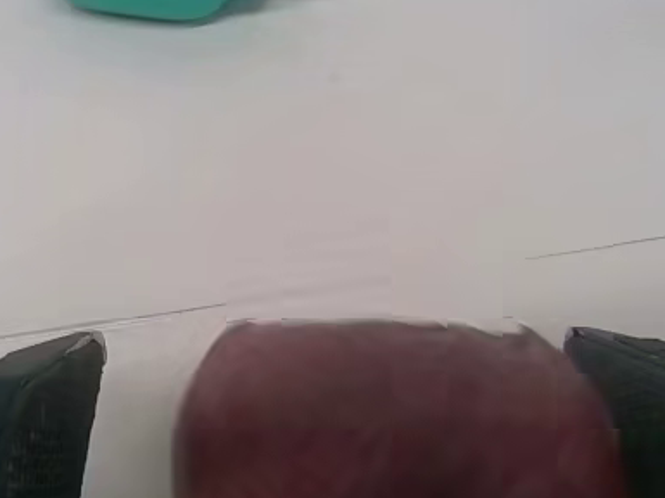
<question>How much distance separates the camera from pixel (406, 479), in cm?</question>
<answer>about 7.0 cm</answer>
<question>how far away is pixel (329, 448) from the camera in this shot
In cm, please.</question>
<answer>about 7.3 cm</answer>
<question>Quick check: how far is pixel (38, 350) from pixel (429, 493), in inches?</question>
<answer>about 2.0 in</answer>
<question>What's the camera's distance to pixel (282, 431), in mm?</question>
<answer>about 76 mm</answer>
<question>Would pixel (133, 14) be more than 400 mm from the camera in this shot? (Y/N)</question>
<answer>N</answer>
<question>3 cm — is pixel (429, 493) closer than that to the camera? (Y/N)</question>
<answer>N</answer>
